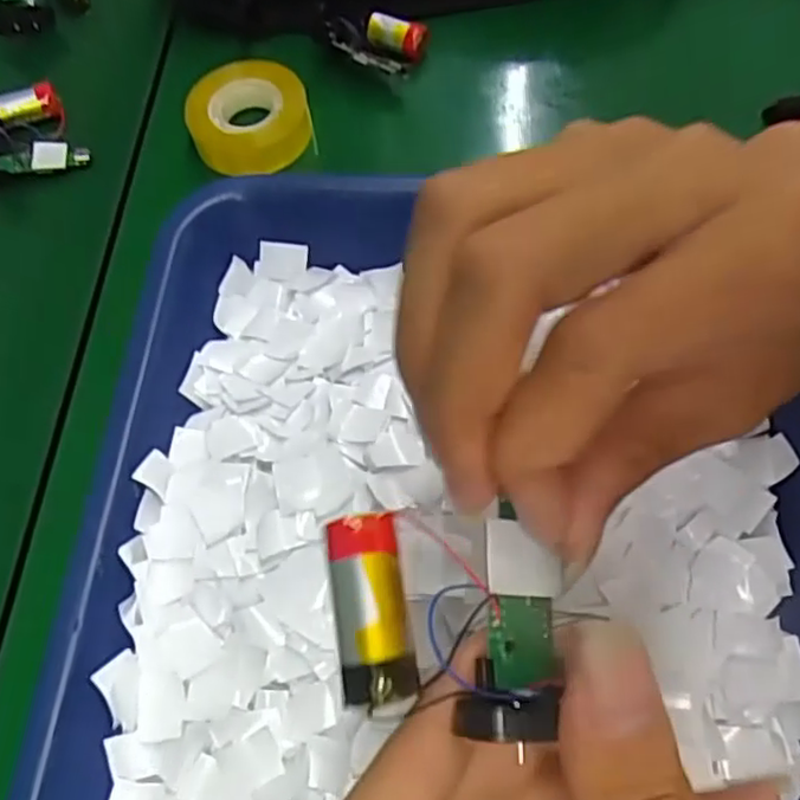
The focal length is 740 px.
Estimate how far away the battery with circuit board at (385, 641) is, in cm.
14.7
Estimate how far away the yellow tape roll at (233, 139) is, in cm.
35.8
